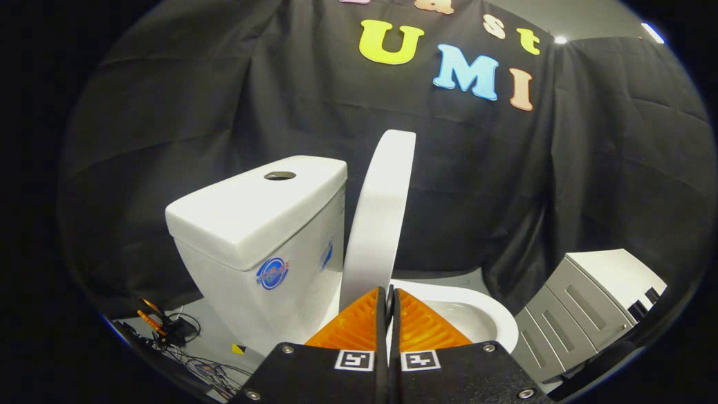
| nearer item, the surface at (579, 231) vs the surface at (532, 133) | The surface at (579, 231). |
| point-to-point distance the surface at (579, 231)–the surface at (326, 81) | 160 cm. |
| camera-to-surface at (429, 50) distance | 80 cm. |
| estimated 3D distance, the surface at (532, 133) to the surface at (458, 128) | 50 cm. |
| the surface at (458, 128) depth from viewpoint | 96 cm. |
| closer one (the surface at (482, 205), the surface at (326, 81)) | The surface at (326, 81). |
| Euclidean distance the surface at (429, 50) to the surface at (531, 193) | 110 cm. |
